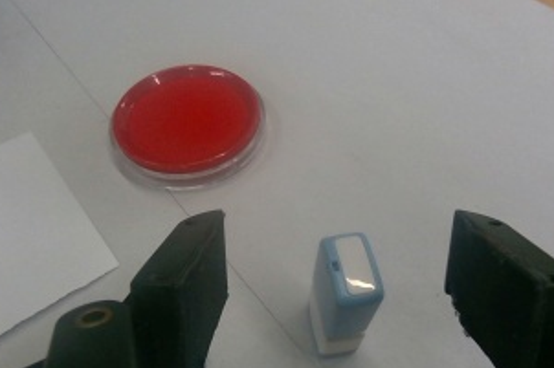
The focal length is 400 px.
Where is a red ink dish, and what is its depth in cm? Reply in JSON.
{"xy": [188, 112], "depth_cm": 20.9}
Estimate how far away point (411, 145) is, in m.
0.217
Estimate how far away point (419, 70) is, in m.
0.249
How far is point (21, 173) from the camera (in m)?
0.202
